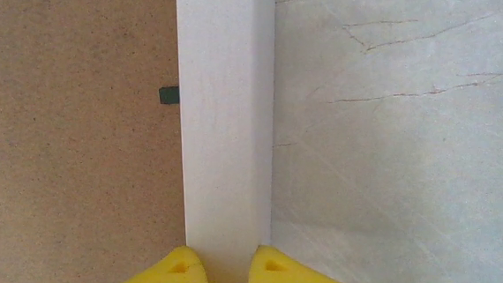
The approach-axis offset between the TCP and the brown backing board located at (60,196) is 43 millimeters.
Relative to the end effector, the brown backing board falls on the left.
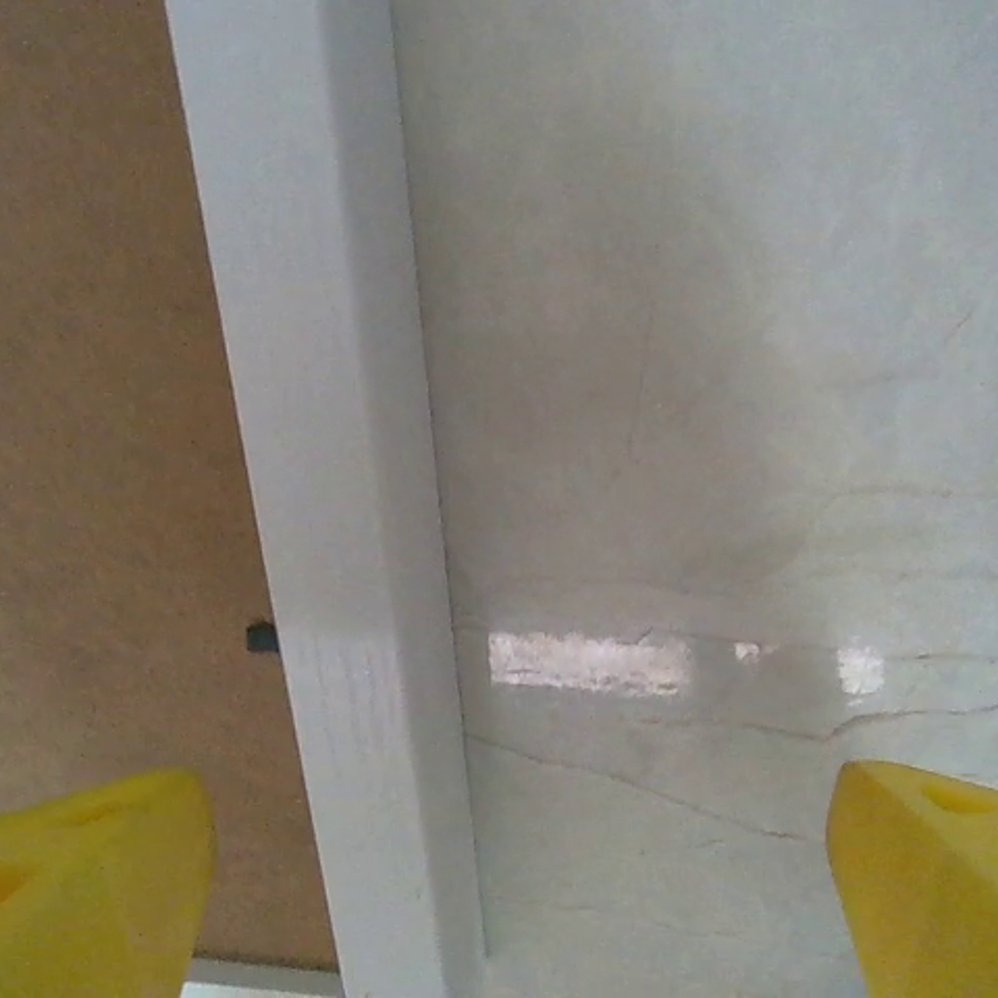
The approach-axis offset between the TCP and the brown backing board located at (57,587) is 50 millimeters.
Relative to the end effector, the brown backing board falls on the left.
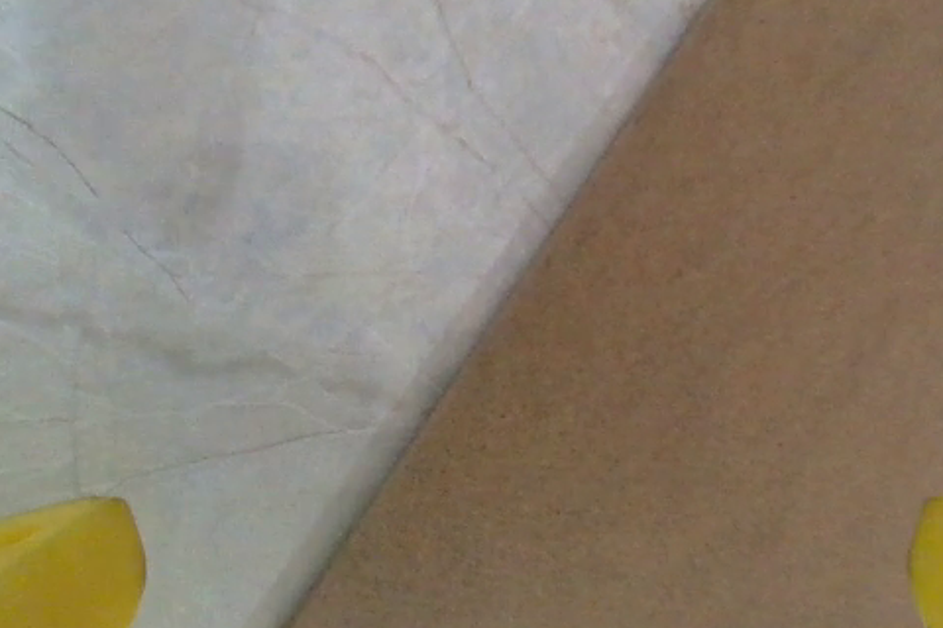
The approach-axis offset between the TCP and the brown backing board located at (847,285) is 57 millimeters.
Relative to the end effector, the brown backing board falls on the right.
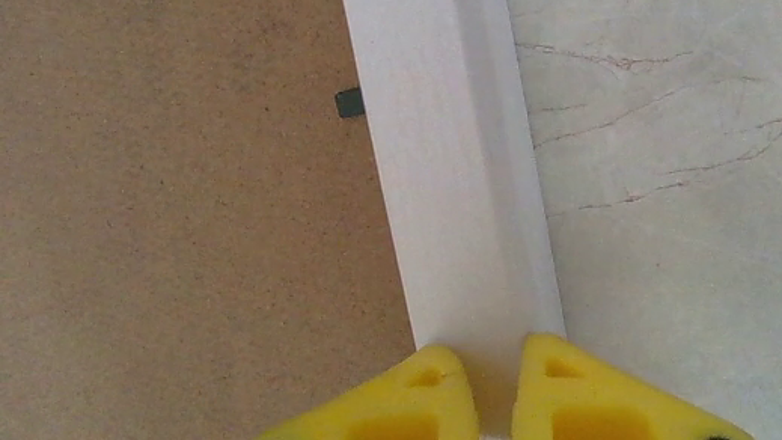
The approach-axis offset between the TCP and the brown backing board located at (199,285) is 46 millimeters.
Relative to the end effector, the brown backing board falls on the left.
